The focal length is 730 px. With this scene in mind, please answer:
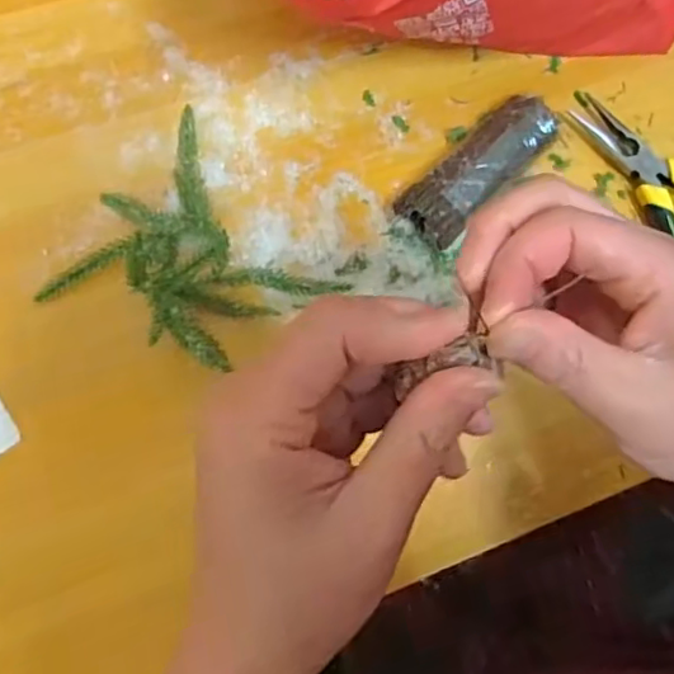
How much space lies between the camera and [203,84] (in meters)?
0.448

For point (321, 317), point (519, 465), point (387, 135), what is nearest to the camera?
point (321, 317)

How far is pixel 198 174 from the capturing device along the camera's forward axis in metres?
0.428

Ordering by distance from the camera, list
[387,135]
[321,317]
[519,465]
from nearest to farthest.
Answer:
[321,317]
[519,465]
[387,135]

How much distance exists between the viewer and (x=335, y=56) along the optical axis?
448 mm

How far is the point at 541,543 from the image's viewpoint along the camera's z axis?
45.7 cm

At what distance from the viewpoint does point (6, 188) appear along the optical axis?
0.445 metres

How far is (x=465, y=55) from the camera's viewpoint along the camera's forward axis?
44.4 cm

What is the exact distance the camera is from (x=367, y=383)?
231mm

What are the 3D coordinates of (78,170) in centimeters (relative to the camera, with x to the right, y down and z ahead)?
(-14.9, -10.2, 44.2)

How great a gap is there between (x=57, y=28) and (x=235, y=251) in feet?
0.650

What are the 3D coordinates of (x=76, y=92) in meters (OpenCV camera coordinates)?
(-0.157, -0.154, 0.453)

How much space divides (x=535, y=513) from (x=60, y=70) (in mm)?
382

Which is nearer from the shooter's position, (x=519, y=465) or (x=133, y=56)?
(x=519, y=465)

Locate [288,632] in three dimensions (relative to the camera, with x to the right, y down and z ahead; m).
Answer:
(-0.009, 0.071, 0.206)

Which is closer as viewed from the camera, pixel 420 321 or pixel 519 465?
pixel 420 321

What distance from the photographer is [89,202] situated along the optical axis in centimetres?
43.8

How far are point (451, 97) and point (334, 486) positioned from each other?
306 mm

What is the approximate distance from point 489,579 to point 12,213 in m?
0.352

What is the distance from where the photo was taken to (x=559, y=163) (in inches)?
16.69

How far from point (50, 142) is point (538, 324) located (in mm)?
357

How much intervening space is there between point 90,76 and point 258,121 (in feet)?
0.357
